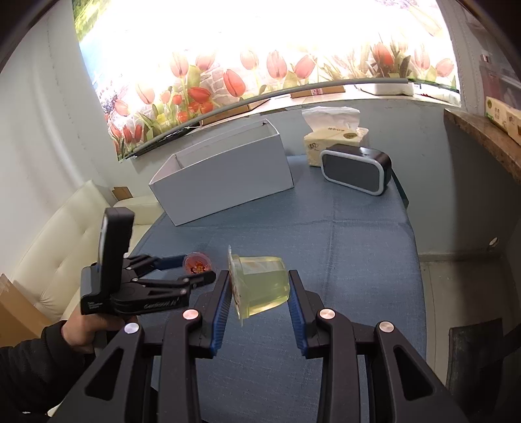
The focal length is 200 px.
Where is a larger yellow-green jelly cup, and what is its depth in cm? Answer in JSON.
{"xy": [260, 283], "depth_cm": 10.7}
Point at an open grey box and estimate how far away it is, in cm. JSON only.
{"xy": [225, 172], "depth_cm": 37.5}
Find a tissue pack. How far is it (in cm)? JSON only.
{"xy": [335, 137], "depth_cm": 36.6}
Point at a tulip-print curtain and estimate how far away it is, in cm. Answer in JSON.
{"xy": [260, 71], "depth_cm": 46.4}
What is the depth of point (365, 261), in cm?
22.9
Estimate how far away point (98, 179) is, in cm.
113.6
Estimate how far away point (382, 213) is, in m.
0.277
